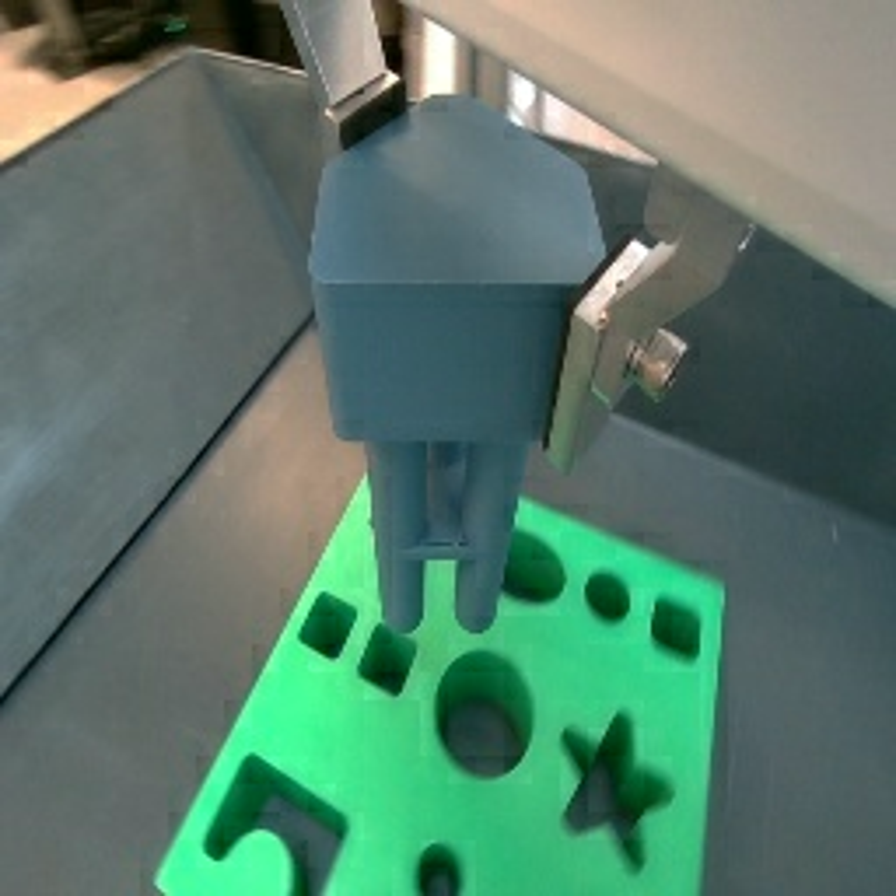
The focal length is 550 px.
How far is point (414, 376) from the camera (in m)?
0.127
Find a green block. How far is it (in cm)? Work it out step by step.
Position in the image: (565, 747)
Endpoints: (254, 690), (711, 727)
Span in pixels = √((711 - 254)² + (727 - 690)²) = 458 px
Actual span ≈ 24.2 cm
Distance = focal length × actual span / span in pixels = 550 × 24.2 / 458 = 29.1 cm
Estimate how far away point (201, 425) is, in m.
0.448
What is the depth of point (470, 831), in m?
0.258
